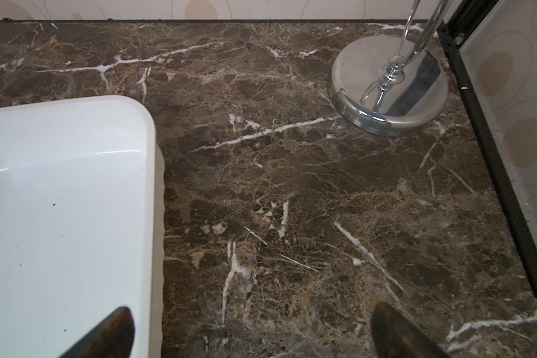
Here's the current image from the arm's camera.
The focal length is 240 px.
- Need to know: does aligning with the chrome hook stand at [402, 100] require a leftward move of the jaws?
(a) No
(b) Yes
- (a) No
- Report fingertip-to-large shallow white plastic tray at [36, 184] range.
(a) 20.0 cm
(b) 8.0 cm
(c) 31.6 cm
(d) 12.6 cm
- (c) 31.6 cm
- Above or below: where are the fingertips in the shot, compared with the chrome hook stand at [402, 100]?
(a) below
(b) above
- (a) below
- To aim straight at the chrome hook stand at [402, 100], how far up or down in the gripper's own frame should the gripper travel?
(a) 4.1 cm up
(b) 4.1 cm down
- (a) 4.1 cm up
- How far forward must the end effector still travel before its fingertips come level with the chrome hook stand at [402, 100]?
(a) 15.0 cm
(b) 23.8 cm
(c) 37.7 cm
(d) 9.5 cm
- (b) 23.8 cm
